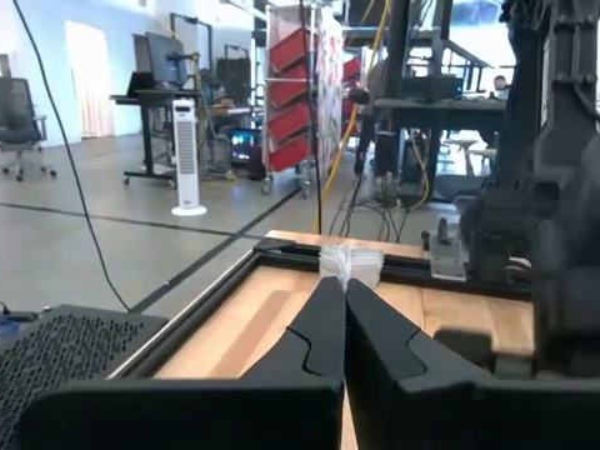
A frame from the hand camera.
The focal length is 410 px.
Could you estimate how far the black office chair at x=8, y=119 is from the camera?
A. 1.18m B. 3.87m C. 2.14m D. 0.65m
B
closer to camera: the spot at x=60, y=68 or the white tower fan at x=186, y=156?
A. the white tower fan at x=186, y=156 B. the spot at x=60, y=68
A
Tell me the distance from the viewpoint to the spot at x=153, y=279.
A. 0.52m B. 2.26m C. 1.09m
B
